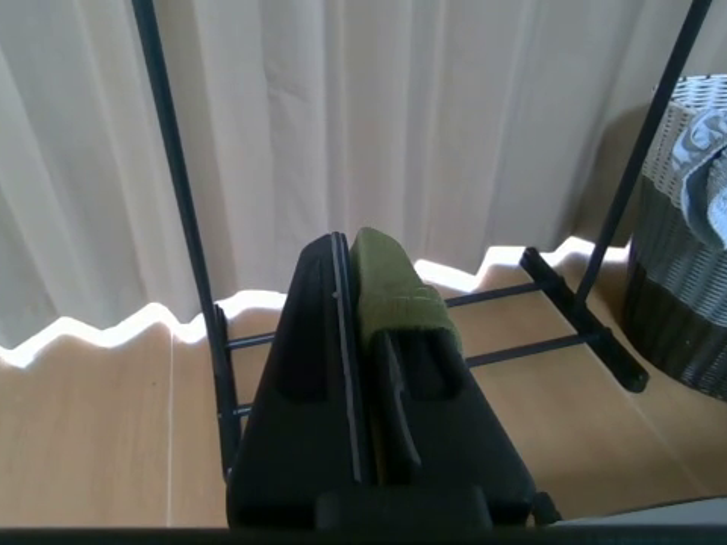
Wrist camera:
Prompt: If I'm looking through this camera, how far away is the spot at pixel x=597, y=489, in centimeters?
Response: about 83.4 centimeters

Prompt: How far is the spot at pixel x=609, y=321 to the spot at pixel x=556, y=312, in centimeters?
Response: about 10.3 centimeters

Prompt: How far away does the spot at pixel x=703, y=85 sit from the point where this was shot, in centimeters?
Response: about 96.3 centimeters

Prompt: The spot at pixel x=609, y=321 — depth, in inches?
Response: about 43.7 inches

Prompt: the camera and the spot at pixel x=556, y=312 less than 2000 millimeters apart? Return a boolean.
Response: true

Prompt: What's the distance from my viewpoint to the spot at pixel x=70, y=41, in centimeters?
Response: about 70.3 centimeters

